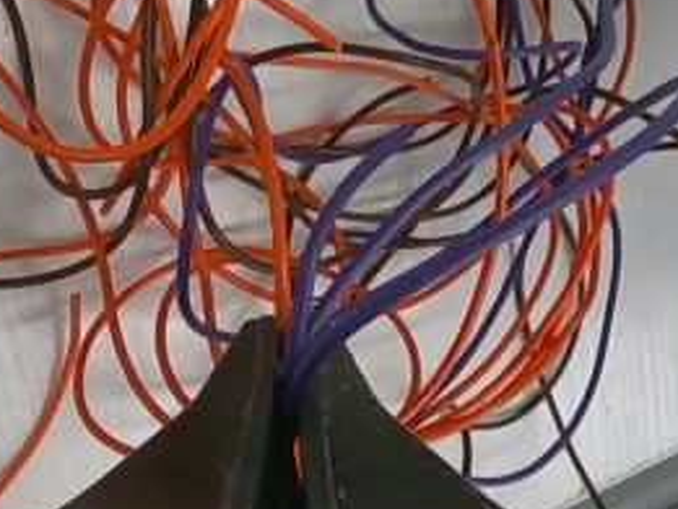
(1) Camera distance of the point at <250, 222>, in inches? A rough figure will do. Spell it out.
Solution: eight inches
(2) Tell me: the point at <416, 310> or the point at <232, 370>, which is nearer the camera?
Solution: the point at <232, 370>
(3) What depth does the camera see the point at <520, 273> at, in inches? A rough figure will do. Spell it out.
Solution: nine inches
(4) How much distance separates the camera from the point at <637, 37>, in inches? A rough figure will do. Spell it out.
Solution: ten inches
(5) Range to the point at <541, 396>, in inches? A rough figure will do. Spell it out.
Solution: ten inches
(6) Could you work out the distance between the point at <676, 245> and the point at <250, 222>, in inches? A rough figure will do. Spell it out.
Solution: five inches
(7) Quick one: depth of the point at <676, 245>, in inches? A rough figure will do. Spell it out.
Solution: eleven inches
